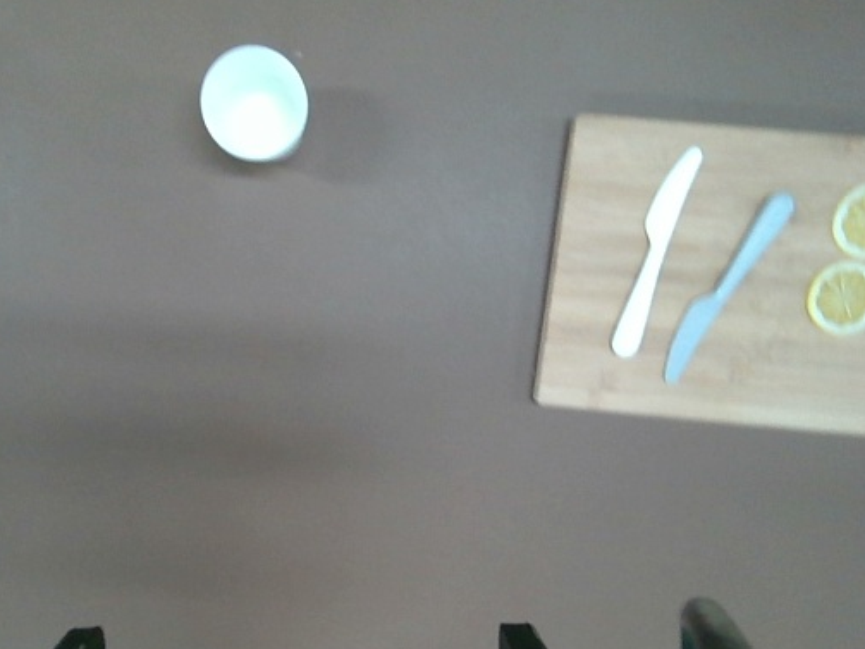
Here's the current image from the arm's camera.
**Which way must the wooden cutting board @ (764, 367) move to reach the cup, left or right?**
left

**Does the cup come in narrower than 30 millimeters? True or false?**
False.

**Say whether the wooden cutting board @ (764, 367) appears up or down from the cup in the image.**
down

